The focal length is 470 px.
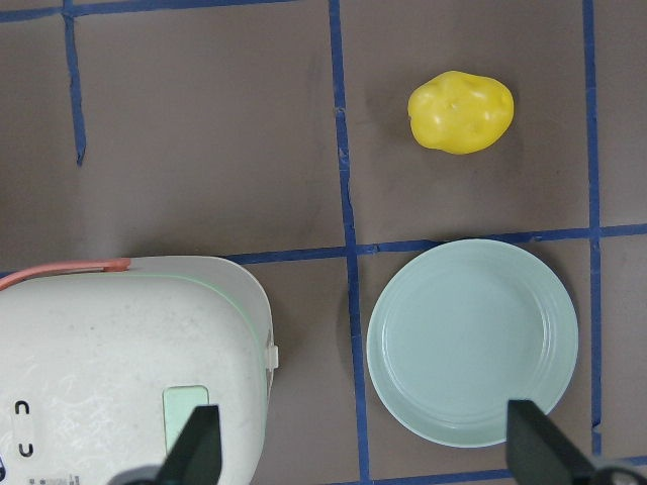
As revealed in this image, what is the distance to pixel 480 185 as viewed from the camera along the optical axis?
44.9 cm

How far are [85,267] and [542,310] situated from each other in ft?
1.297

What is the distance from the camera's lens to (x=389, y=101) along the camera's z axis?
440mm

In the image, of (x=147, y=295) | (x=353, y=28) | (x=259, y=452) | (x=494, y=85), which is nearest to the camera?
(x=147, y=295)

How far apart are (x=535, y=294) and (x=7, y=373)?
0.423 meters

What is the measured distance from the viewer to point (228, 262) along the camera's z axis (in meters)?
0.415

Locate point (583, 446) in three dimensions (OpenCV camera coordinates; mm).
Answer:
(263, 207, 476)

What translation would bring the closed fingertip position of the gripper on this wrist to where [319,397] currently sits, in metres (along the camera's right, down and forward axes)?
(-0.017, 0.096, 0.305)

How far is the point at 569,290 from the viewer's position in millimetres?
461

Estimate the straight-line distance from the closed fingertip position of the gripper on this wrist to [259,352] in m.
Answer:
0.152

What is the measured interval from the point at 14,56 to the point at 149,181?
16.7 centimetres

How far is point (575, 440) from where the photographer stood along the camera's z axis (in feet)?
1.559

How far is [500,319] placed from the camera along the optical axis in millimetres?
455

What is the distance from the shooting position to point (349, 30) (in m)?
0.434

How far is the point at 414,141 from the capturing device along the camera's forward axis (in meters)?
0.444

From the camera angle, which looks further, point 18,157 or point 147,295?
point 18,157

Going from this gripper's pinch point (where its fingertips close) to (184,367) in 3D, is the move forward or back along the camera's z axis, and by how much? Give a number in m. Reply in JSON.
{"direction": "forward", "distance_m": 0.111}

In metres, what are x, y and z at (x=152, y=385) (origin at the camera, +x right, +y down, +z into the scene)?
(-0.100, 0.082, 0.270)

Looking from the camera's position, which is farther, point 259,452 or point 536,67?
point 536,67

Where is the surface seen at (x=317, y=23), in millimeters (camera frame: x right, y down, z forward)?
(-7, -202, 433)

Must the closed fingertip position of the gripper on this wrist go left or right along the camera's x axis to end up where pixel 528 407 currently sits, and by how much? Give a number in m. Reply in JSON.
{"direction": "right", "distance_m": 0.048}

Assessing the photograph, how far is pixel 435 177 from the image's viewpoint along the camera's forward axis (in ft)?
1.469

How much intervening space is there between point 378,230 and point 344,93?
5.24 inches

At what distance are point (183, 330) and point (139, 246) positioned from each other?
20.7 cm

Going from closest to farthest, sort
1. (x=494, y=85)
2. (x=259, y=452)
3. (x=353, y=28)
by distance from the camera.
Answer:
(x=259, y=452) → (x=494, y=85) → (x=353, y=28)

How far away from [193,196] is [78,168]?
4.34 inches
